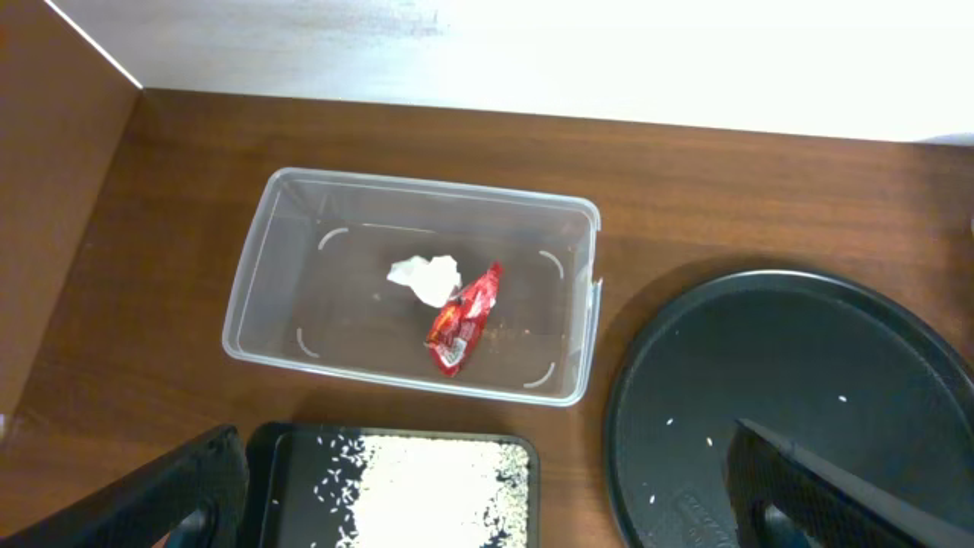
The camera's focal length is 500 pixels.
<question>What's the lateral misalignment of the white tissue scrap relative to the jaws in cm? Reply in plain English.</question>
<answer>Compared with the fingertips, the white tissue scrap sits off to the side by 5.8 centimetres to the left.</answer>
<question>What's the lateral misalignment of the red wrapper relative to the jaws in cm? Reply in plain English.</question>
<answer>Compared with the fingertips, the red wrapper sits off to the side by 3.7 centimetres to the left.</answer>
<question>How far must I push the gripper forward so the fingertips line up with the red wrapper in cm? Reply in plain English.</question>
<answer>The axial distance from the jaws to the red wrapper is 33.8 centimetres.</answer>
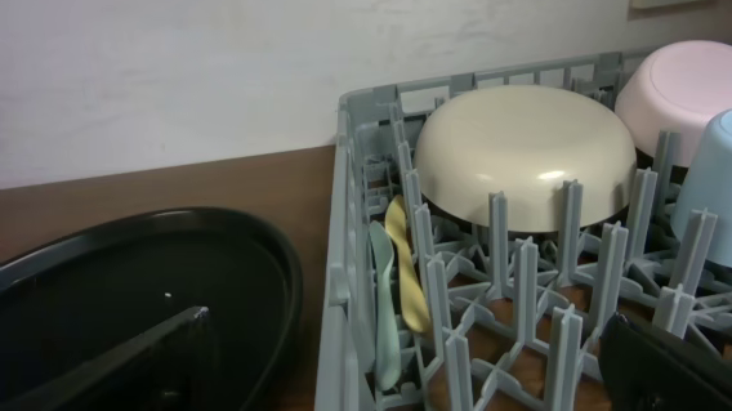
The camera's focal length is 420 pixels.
<question>What's the lateral misalignment of the pale blue utensil at (388,351) relative to the jaws in cm? Reply in plain English.</question>
<answer>Compared with the fingertips, the pale blue utensil at (388,351) sits off to the side by 1.3 centimetres to the left.</answer>
<question>What's the lateral misalignment of the cream bowl at (513,139) relative to the jaws in cm? Reply in plain English.</question>
<answer>Compared with the fingertips, the cream bowl at (513,139) sits off to the side by 8.3 centimetres to the right.</answer>
<question>How far must I push the gripper forward so the fingertips line up with the pale blue utensil at (388,351) in cm? Reply in plain English.</question>
<answer>The axial distance from the jaws to the pale blue utensil at (388,351) is 12.0 centimetres.</answer>
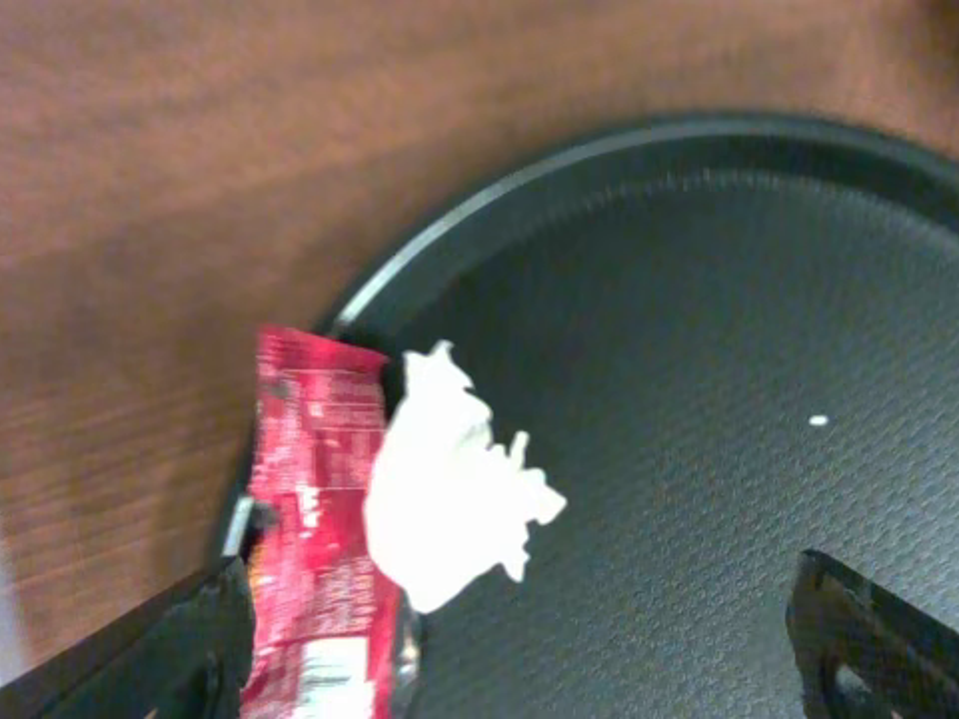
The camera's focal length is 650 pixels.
<question>What's the lateral misalignment of the white tissue scrap relative to the jaws in cm? Reply in plain English.</question>
<answer>Compared with the fingertips, the white tissue scrap sits off to the side by 1.9 centimetres to the left.</answer>
<question>What's the lateral misalignment of the red wrapper relative to the jaws in cm? Reply in plain English.</question>
<answer>Compared with the fingertips, the red wrapper sits off to the side by 5.7 centimetres to the left.</answer>
<question>How far must I push the gripper forward so the fingertips line up with the shallow black tray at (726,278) in cm? Reply in plain English.</question>
<answer>The axial distance from the jaws to the shallow black tray is 15.7 centimetres.</answer>
